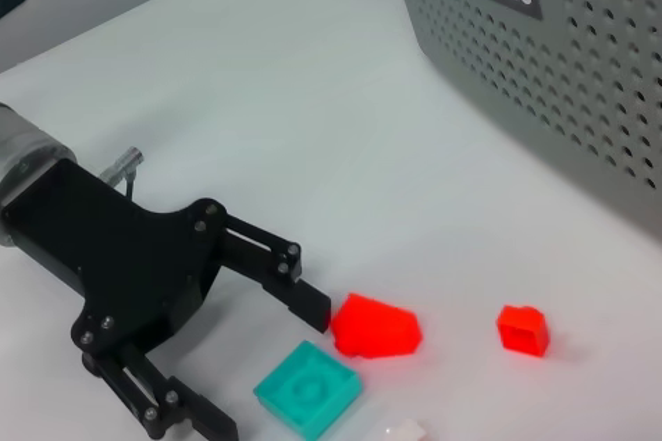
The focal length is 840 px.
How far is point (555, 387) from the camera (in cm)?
32.1
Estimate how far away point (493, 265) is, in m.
0.38
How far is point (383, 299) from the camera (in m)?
0.39
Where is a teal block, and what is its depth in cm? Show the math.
Position in the image: (308, 386)
Endpoints: (280, 363), (339, 416)
Span in pixels = √((339 - 280)² + (416 - 363)²) = 79 px
Actual span ≈ 3.4 cm
Distance from the camera = focal length · actual span / span in pixels = 840 · 3.4 / 79 = 36.2 cm
